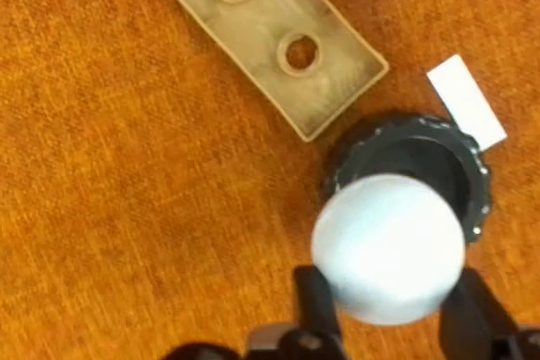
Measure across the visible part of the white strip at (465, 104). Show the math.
Real span ~ 3.8 cm
Edge pixels: (441, 63), (491, 146)
Apparent span = sqrt((491 - 441)**2 + (146 - 63)**2) = 97 px
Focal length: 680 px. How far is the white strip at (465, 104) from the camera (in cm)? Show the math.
Depth = focal length * real span / apparent span = 680 * 3.8 / 97 = 26.6 cm
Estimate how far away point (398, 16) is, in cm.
25.5
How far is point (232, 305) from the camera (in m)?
0.278
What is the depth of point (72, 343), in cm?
28.3
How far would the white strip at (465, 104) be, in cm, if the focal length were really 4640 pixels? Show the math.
Depth = focal length * real span / apparent span = 4640 * 3.8 / 97 = 181.8 cm
